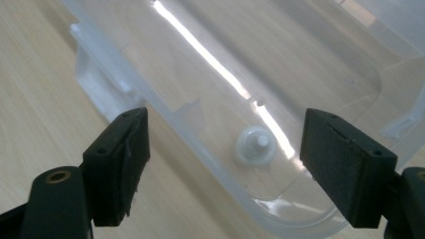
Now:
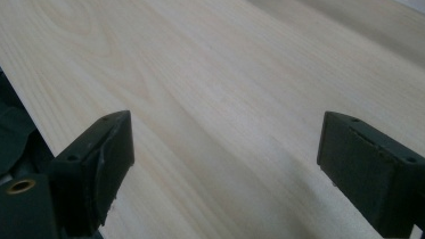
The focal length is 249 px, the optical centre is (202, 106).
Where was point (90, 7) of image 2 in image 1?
[7, 127]
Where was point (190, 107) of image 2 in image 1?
hidden
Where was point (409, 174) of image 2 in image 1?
on the gripper
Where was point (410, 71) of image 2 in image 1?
[204, 212]
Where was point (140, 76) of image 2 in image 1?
hidden
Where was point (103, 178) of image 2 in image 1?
on the gripper
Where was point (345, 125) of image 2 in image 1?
on the gripper
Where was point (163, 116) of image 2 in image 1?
hidden
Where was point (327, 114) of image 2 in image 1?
on the gripper
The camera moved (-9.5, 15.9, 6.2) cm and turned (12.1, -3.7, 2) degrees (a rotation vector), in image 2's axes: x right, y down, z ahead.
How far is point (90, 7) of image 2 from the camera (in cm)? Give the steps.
Same point in image 1: (7, 127)
Lens distortion: small
Without the rotation = (7, 127) rotated by (-12.1, 3.7, -2) degrees = (26, 186)
Disparity in y = 186 - 7 = 179 px
Pixels from centre = 186 - 106 = 80 px
Depth = (focal length * move down - pixels from centre * move ahead) / disparity = (249 * 15.9 - 80 * 6.2) / 179 = (3959.1 - 496) / 179 = 3463.1 / 179 = 19.3 cm
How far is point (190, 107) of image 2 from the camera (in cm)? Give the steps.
Same point in image 1: hidden, so can't triangulate
Estimated depth: about 14.3 cm
